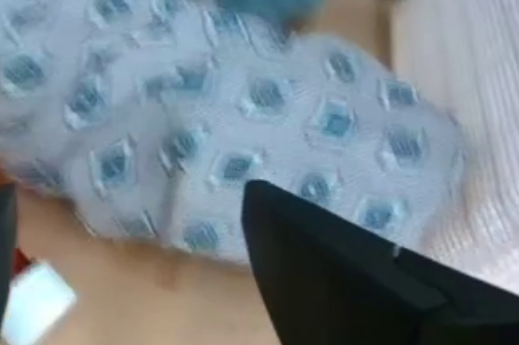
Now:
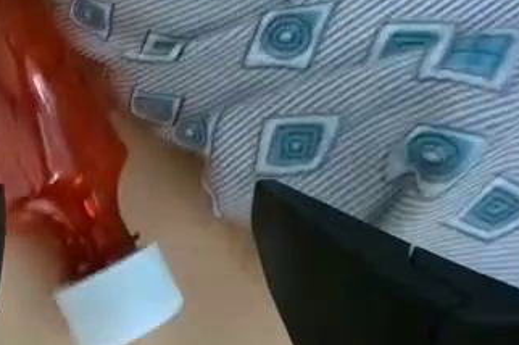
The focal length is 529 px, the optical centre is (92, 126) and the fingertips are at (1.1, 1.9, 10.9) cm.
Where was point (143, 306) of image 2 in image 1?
[45, 301]
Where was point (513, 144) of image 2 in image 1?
[225, 124]
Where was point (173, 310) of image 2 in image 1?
[67, 299]
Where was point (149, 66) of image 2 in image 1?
[13, 146]
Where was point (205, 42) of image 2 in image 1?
[39, 119]
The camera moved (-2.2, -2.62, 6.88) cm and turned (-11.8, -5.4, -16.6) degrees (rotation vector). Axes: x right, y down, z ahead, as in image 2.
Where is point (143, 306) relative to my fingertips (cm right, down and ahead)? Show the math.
Same point in image 1: (45, 301)
Lens distortion: small
With the camera's turn undone = (45, 301) rotated by (11.8, 5.4, 16.6) degrees = (65, 174)
Shift in y = 174 − 306 = -132 px
Pixels from centre = 174 − 126 = 48 px
Depth = (focal length × move down − pixels from centre × move ahead) / shift = (529 × (-2.62) − 48 × 6.88) / (-132) = (-1385.98 − 330.24) / (-132) = -1716.22 / (-132) = 13.0 cm
Right of the camera = (x − centre x) × depth / focal length = (143 − 92) × 13.0 / 529 = 1.3 cm
Down from the camera = (y − centre y) × depth / focal length = (306 − 126) × 13.0 / 529 = 4.4 cm
From the fingertips = (right, down, depth) − fingertips = (1.3, 4.4, 13.0) − (1.1, 1.9, 10.9) = (0.2, 2.5, 2.1) cm
Between the fingers? no
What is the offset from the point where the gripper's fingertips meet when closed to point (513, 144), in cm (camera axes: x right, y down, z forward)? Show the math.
Same point in image 1: (225, 124)
Lens distortion: small
With the camera's turn undone = (225, 124) rotated by (11.8, 5.4, 16.6) degrees = (292, 61)
Shift in x = 292 − 513 = -221 px
Pixels from centre = 292 − 92 = 200 px
Depth = (focal length × move right − pixels from centre × move ahead) / shift = (529 × (-2.2) − 200 × 6.88) / (-221) = (-1163.8 − 1376) / (-221) = -2539.8 / (-221) = 11.5 cm
Right of the camera = (x − centre x) × depth / focal length = (513 − 92) × 11.5 / 529 = 9.2 cm
Down from the camera = (y − centre y) × depth / focal length = (144 − 126) × 11.5 / 529 = 0.4 cm
From the fingertips = (right, down, depth) − fingertips = (9.2, 0.4, 11.5) − (1.1, 1.9, 10.9) = (8.1, -1.5, 0.6) cm
Between the fingers? no
